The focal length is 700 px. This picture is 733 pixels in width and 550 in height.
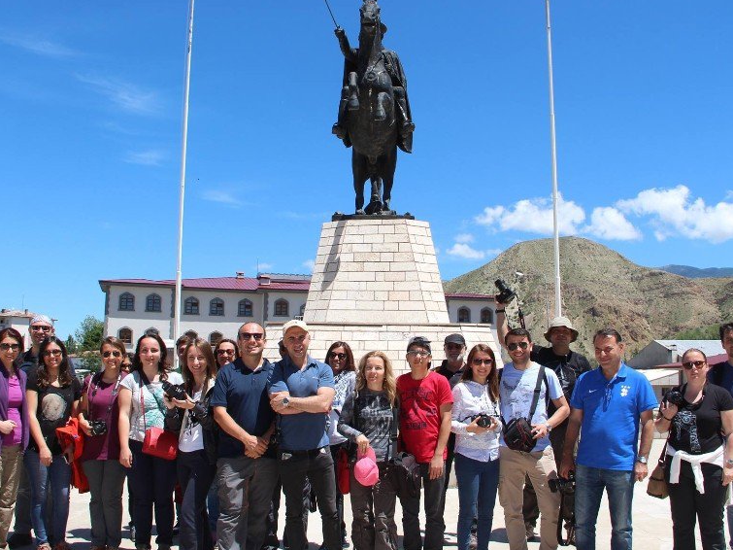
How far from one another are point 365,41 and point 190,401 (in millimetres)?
9282

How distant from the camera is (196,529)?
520 centimetres

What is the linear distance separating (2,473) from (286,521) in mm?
2260

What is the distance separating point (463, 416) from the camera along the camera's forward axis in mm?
5276

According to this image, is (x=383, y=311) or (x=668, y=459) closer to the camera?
(x=668, y=459)

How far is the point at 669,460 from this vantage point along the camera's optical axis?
5.22 m

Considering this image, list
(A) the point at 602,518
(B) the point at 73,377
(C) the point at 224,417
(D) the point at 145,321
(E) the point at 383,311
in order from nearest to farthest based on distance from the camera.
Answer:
(C) the point at 224,417 < (B) the point at 73,377 < (A) the point at 602,518 < (E) the point at 383,311 < (D) the point at 145,321

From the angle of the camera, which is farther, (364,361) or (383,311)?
(383,311)

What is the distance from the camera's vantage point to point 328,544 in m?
5.09

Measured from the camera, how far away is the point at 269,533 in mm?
5301

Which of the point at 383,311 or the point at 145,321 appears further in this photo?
the point at 145,321

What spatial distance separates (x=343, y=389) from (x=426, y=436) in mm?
882

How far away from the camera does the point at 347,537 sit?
6225 millimetres

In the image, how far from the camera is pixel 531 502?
20.1 ft

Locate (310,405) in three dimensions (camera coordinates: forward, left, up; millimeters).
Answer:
(4859, 393, -910)

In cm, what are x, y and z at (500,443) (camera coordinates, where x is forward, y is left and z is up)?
(537, -103, -129)

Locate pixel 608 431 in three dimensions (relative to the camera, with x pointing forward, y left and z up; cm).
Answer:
(491, -169, -110)

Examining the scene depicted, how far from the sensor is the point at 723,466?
5.03 metres

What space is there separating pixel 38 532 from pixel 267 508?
1.94 m

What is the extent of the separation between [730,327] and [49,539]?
572 centimetres

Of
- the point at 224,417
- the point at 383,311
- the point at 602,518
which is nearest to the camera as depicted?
the point at 224,417

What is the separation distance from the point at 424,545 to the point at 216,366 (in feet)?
6.89

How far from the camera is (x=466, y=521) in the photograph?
17.0 feet
